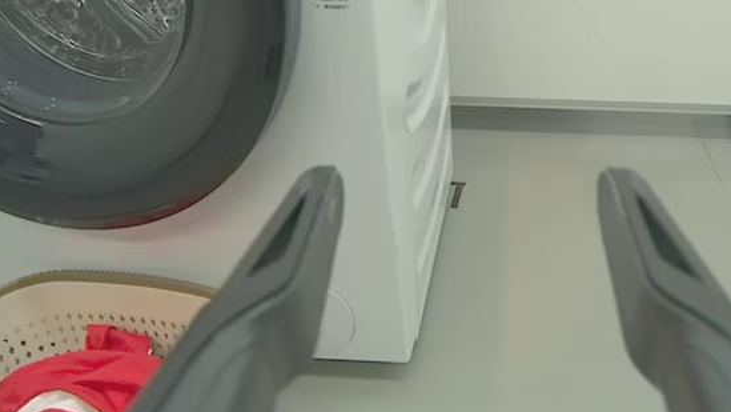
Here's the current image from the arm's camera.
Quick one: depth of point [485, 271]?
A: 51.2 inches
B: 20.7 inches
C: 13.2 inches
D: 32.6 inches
D
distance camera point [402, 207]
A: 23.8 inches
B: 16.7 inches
A
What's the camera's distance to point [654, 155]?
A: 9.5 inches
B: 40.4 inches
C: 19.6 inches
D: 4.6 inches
B
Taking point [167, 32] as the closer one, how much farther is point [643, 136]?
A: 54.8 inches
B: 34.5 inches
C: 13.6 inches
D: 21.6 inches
D
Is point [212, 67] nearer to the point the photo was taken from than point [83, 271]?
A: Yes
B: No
A
